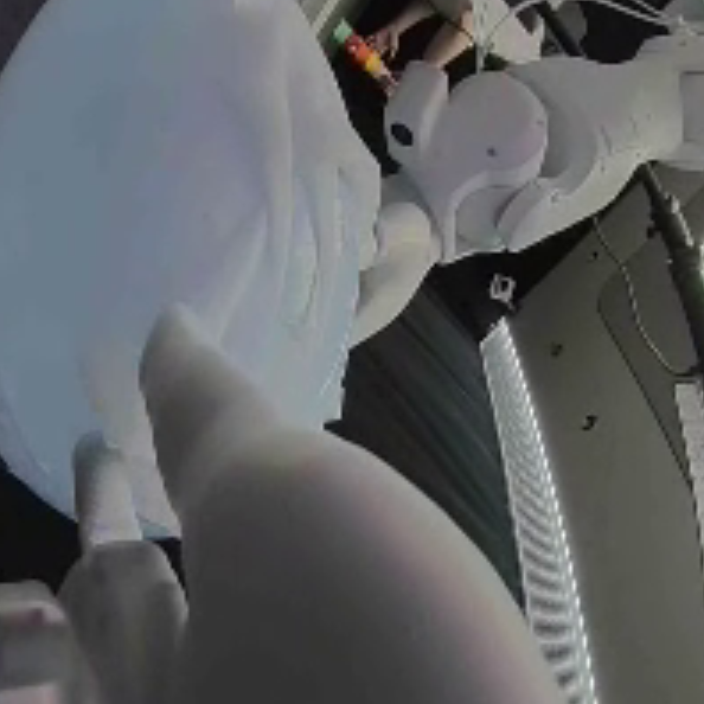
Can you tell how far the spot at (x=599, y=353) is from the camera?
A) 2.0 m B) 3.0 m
A)
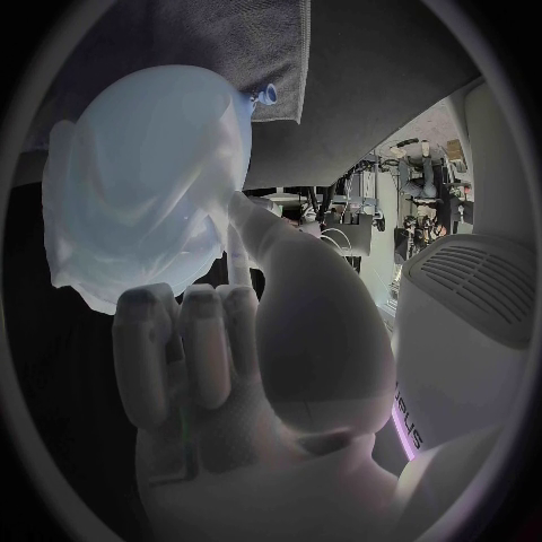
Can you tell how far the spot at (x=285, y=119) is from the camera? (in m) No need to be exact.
0.2 m
